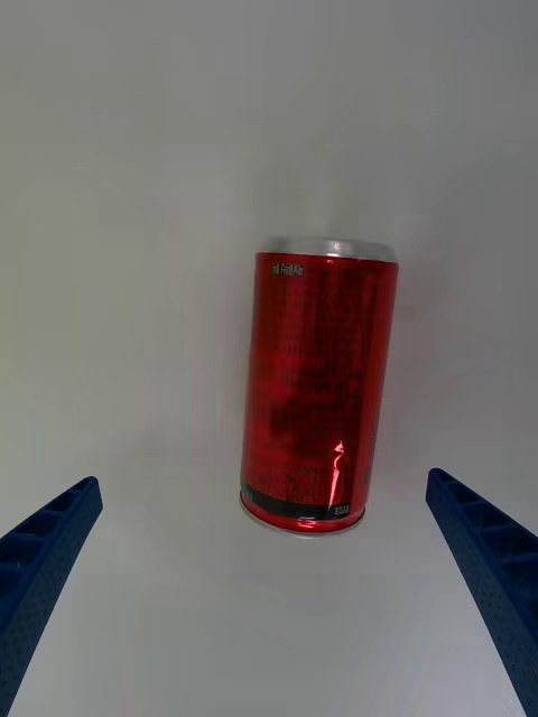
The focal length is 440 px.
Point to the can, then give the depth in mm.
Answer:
(317, 387), 150 mm

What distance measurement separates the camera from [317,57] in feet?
0.571

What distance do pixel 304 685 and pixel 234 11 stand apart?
313 mm

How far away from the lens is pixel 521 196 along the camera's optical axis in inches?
6.26

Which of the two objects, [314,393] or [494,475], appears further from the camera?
[494,475]

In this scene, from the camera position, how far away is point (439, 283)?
17.3cm

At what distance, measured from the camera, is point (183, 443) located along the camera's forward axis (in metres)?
0.222

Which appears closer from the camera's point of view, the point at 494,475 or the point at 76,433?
the point at 494,475

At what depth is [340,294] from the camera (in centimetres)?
14.2

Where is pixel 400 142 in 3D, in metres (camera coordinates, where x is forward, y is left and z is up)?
(0.170, -0.052, 0.085)

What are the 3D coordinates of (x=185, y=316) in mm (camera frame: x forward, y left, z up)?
(209, 39, 21)

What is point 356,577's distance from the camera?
0.200m

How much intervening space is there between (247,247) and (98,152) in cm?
8.9

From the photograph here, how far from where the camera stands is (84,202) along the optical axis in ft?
0.711

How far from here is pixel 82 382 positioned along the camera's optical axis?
0.237 m

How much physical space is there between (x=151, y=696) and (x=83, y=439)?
0.162m

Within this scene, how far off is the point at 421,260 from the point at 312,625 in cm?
17.8

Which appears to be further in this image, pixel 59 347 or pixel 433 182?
pixel 59 347
